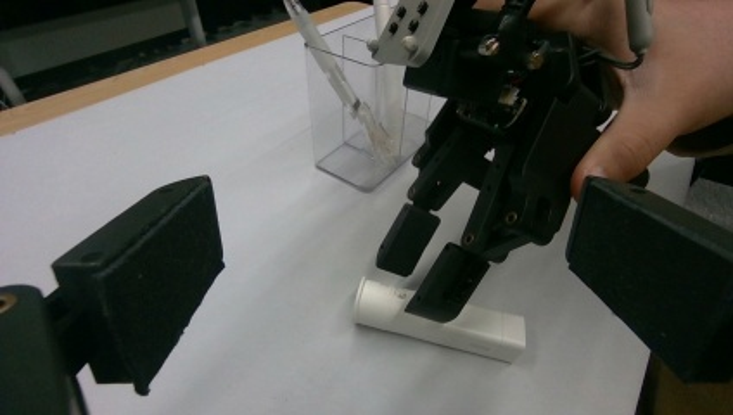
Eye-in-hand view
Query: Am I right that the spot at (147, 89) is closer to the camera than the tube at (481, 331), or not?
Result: No
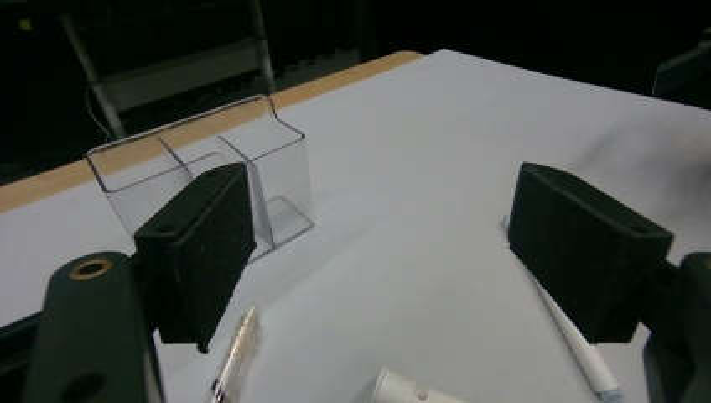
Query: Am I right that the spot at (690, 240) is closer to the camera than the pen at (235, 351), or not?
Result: No
